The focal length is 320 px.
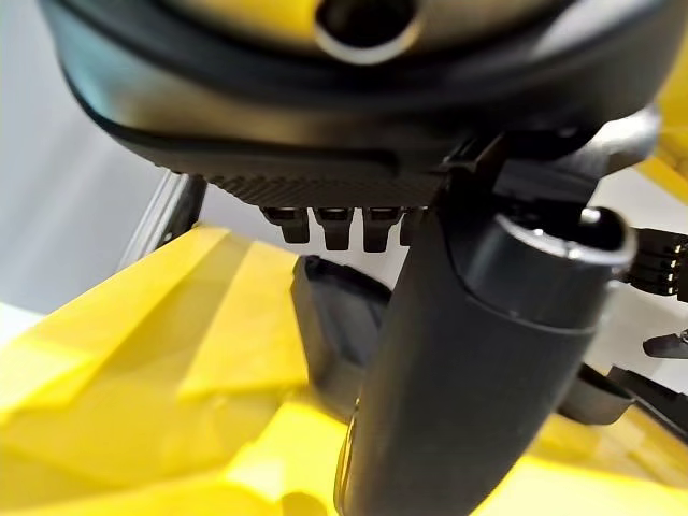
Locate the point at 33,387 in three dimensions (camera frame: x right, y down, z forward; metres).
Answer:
(-0.139, 0.050, 0.138)

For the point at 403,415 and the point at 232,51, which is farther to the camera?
the point at 403,415

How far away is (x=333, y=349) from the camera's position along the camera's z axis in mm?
198

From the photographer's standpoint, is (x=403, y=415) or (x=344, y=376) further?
(x=344, y=376)

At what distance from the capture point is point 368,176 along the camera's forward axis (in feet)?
0.208

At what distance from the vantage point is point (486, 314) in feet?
0.185

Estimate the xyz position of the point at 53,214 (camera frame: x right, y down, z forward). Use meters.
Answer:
(-0.630, -0.118, 0.669)

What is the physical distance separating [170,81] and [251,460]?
15.2 centimetres

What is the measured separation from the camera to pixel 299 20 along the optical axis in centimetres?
4.1

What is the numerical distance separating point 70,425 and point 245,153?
14.7 cm

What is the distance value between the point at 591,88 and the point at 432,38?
0.078ft

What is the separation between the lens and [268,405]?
18.0cm

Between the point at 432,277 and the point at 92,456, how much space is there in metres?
0.150

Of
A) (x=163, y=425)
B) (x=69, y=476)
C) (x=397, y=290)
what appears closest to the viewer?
(x=397, y=290)

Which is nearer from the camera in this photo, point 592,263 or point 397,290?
point 592,263

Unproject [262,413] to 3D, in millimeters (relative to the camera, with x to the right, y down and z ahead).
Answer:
(-51, 75, 174)

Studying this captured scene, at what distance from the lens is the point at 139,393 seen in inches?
6.18

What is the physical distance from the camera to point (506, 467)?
0.232ft

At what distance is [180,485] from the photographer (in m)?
0.128

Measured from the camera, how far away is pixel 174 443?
14.3 cm

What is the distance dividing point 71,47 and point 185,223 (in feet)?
1.624

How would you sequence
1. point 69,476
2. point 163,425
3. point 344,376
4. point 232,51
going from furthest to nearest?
point 344,376 → point 163,425 → point 69,476 → point 232,51

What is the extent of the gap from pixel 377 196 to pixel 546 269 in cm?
4.1
